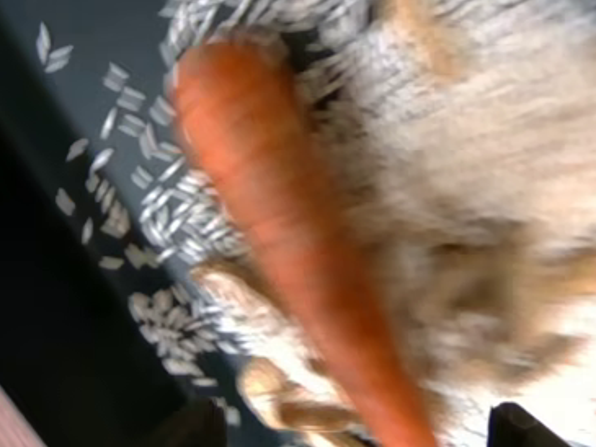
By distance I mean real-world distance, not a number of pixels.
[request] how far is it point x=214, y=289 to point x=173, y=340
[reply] About 2.2cm.
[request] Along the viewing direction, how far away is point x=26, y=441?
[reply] Point x=26, y=441 sits about 19.1cm away.
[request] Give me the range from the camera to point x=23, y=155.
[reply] 15.9cm, roughly.
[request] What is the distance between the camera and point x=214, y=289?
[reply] Approximately 15.5cm.
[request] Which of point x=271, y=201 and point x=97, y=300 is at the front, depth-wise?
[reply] The closer one is point x=271, y=201.
